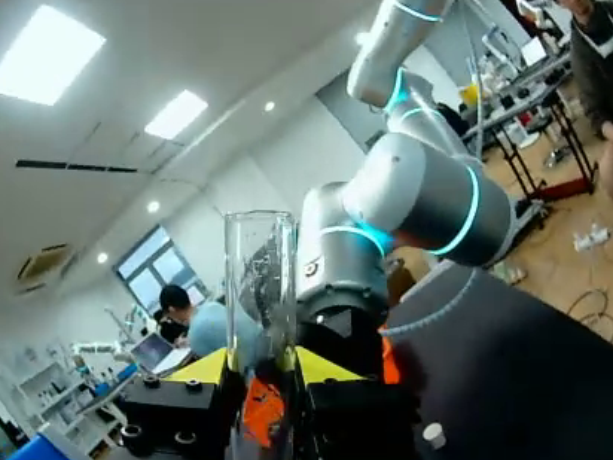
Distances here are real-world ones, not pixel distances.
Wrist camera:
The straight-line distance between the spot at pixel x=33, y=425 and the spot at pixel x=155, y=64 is 4.69 m.
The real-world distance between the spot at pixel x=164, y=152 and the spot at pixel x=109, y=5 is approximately 2.34 m.
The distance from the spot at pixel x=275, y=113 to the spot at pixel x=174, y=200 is 2.20 m.
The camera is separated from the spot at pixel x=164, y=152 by 3.43 m.
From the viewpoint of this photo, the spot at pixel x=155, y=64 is 2.01 m away.
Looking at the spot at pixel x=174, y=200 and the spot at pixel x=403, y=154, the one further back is the spot at pixel x=174, y=200.
